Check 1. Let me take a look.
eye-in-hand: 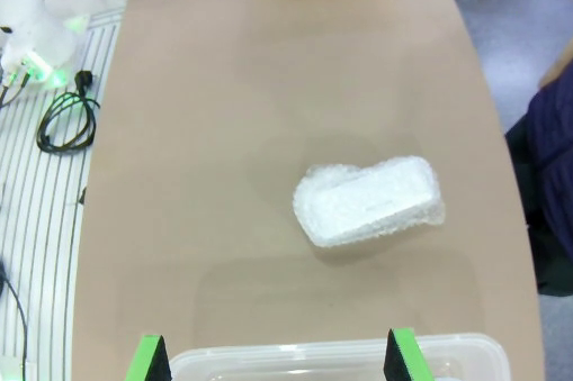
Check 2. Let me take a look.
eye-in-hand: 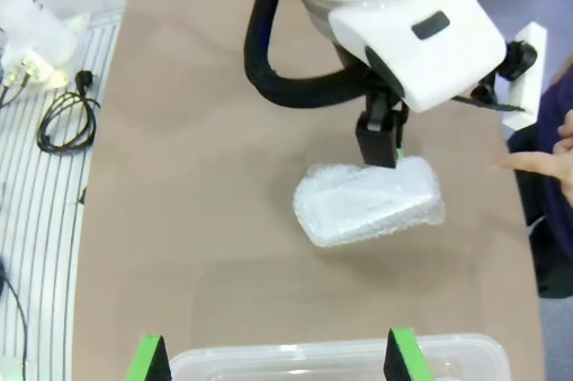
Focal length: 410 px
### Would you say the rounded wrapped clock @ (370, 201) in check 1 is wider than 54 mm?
Yes.

